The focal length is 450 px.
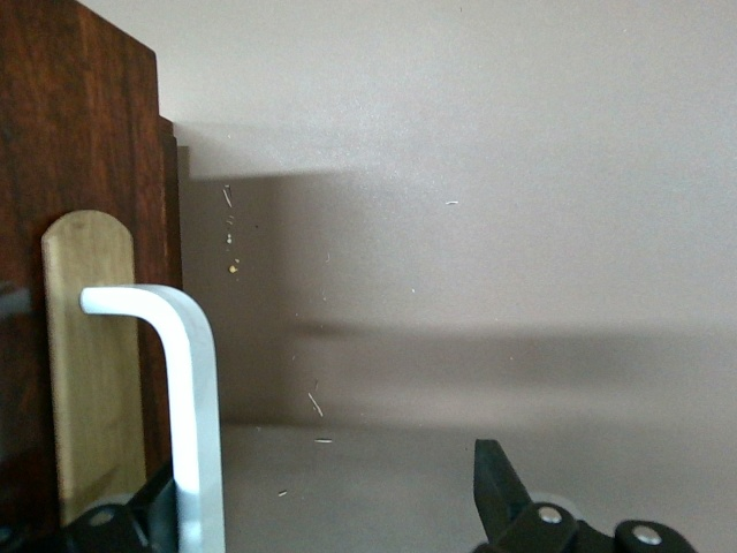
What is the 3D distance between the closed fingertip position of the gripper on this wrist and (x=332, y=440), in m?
0.128

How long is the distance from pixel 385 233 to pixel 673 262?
0.158m

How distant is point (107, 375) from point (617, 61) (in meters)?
0.276

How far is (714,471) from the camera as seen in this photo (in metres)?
0.245

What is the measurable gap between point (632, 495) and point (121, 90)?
32.0cm

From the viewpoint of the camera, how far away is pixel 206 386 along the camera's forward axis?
12.2 centimetres

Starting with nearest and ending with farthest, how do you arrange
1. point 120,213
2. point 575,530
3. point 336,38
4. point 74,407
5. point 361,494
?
point 575,530 → point 74,407 → point 120,213 → point 336,38 → point 361,494

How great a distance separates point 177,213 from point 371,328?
14.4cm

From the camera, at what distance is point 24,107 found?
0.124 m

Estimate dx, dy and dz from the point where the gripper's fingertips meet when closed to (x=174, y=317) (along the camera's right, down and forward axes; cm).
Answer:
(-4.2, -5.3, -4.6)

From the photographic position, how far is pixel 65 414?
0.126 m

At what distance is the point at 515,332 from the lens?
0.258 meters

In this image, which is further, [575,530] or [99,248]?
[99,248]

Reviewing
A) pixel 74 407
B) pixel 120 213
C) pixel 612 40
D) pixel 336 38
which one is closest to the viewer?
pixel 74 407

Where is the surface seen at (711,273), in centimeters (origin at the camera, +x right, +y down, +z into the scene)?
(18.1, -0.4, 23.6)

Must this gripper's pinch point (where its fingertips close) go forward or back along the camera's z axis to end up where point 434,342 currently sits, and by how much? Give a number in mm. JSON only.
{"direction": "forward", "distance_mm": 103}

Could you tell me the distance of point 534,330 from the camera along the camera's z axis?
0.256 meters

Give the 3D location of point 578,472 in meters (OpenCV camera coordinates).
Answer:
(0.121, 0.112, 0.258)

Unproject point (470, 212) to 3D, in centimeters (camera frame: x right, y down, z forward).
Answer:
(5.6, -4.0, 25.6)

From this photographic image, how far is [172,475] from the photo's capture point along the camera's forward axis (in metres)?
0.126

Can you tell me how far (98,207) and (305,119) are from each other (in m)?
0.152

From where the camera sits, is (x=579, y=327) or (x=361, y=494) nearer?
(x=579, y=327)

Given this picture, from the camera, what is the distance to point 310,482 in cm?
29.0

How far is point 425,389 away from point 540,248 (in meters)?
0.107

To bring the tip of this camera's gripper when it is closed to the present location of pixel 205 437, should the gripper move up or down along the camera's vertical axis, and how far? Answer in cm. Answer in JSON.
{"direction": "up", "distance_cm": 1.9}

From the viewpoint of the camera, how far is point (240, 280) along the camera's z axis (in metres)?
0.286

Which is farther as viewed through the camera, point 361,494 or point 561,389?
point 361,494
